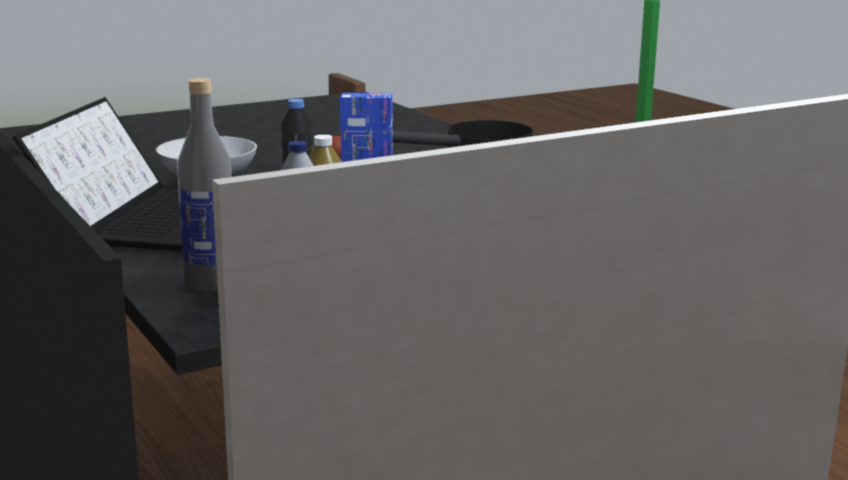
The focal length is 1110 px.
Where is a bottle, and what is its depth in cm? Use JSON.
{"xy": [197, 190], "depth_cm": 155.3}
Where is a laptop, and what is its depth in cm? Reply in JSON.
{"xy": [105, 177], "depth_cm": 192.2}
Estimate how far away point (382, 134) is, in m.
1.981
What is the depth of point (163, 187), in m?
2.066
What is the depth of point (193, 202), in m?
1.560
